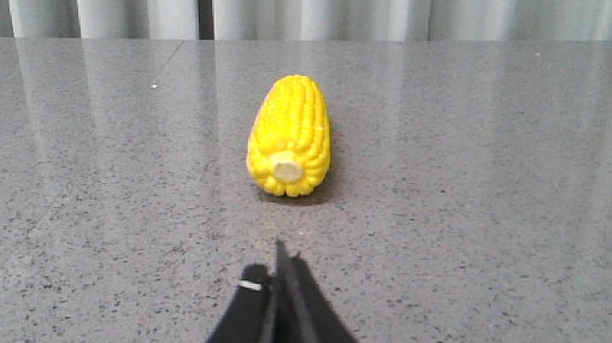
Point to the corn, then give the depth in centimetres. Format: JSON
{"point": [292, 136], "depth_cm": 35}
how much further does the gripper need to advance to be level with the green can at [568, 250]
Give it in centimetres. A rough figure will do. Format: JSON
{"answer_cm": null}
